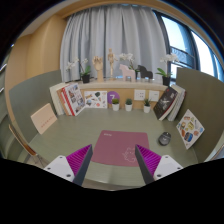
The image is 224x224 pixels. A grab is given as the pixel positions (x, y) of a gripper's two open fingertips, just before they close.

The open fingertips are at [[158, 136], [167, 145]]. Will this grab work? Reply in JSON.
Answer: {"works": true}

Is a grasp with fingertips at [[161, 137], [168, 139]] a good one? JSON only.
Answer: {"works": false, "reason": "too_narrow"}

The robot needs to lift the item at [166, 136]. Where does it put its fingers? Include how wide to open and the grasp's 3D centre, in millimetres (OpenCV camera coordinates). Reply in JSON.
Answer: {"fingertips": [[157, 136], [170, 142]], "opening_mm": 86, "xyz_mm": [279, 149, 391]}

